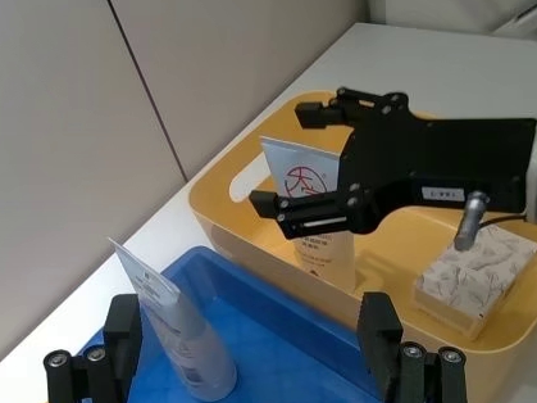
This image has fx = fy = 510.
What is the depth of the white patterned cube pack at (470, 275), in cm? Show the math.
Real size ≈ 10.0 cm
Opposite edges: (437, 318), (505, 231)
Size in pixels = sqrt((505 - 437)^2 + (318 - 231)^2) = 110 px
Distance = focal length * real size / size in pixels = 510 * 10.0 / 110 = 46.4 cm
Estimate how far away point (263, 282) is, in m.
0.44
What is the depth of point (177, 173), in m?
0.67
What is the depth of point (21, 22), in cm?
42.6
